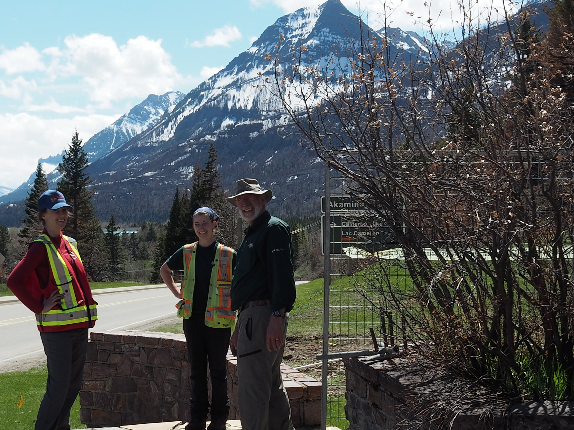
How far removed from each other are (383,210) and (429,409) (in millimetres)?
1398

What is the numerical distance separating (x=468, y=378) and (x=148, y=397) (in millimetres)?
5405

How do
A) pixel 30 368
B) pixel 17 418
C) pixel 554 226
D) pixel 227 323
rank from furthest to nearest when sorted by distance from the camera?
pixel 30 368 → pixel 17 418 → pixel 227 323 → pixel 554 226

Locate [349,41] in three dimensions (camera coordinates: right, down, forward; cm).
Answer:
(39, -110, 508)

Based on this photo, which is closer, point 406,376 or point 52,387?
point 406,376

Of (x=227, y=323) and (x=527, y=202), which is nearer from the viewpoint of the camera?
(x=527, y=202)

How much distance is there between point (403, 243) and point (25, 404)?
6388 millimetres

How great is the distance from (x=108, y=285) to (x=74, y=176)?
17.6 metres

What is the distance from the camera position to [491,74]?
4.54m

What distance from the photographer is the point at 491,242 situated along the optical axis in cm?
412

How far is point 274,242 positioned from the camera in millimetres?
5341

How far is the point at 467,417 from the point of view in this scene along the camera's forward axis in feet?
11.7

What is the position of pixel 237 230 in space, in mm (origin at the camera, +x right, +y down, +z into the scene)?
(-3278, 1059, 51268)

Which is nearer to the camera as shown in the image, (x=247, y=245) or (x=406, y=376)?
(x=406, y=376)

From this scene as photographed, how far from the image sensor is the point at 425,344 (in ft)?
15.3

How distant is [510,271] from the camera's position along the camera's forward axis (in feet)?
13.3

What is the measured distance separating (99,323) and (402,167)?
16487 millimetres

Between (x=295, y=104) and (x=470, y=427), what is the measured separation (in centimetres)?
239

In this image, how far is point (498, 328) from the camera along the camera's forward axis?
418 cm

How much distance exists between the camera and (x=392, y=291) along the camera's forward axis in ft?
16.5

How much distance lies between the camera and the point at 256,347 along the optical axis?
5309 millimetres

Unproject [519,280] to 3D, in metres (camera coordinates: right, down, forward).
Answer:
(1.29, 0.37, 4.47)

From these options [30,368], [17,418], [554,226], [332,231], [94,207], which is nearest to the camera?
[554,226]
